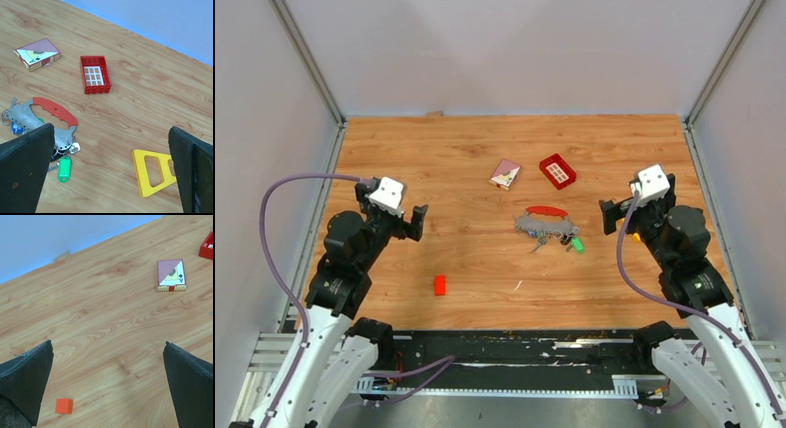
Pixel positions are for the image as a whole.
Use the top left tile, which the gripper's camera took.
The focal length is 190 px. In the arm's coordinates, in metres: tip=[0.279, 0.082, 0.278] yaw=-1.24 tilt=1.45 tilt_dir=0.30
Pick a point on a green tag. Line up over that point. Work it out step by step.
Green tag: at (63, 168)
Going straight down, the gripper lands at: (84, 186)
Gap right in the image ~ -0.042 m
Gap up in the image ~ 0.029 m
Image right, in the arm's axes = (cos(yaw), sin(yaw)) = (cos(-1.24), sin(-1.24)) = (0.325, -0.946)
Image up, in the arm's axes = (-sin(yaw), cos(yaw)) = (0.946, 0.325)
Move = gap right * image right + gap up * image up = -0.042 * (0.325, -0.946) + 0.029 * (0.946, 0.325) = (0.014, 0.049) m
Target = tip + move = (0.279, 0.082) + (0.014, 0.049) = (0.293, 0.131) m
Length of the move = sqrt(0.014**2 + 0.049**2) = 0.051 m
Lined up before moving (within 0.02 m)? 0.051 >= 0.02, so no
